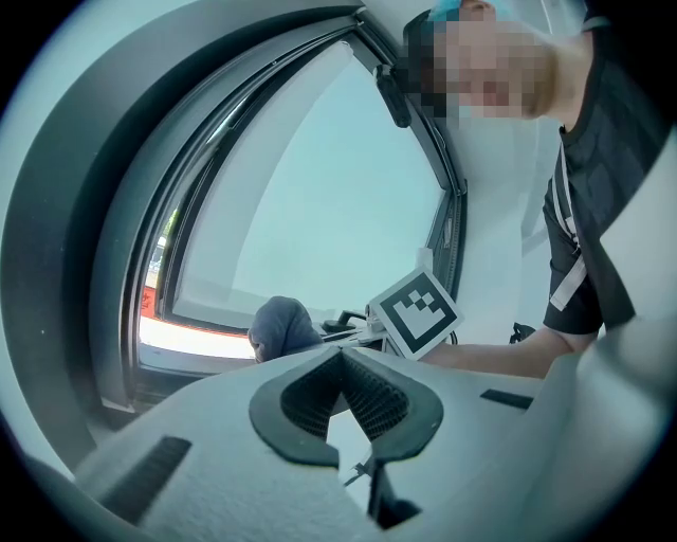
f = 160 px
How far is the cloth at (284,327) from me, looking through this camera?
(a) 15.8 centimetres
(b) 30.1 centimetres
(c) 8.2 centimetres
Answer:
a
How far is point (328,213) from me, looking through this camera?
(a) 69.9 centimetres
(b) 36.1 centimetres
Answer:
b
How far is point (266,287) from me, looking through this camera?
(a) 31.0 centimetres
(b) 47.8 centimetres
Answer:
a
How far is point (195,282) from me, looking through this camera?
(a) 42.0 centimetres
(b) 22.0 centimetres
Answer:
b
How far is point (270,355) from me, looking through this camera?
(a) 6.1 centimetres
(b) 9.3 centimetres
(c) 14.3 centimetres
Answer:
c
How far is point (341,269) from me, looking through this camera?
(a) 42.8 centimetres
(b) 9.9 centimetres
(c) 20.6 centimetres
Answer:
a
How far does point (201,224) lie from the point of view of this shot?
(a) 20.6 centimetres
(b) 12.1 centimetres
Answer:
a
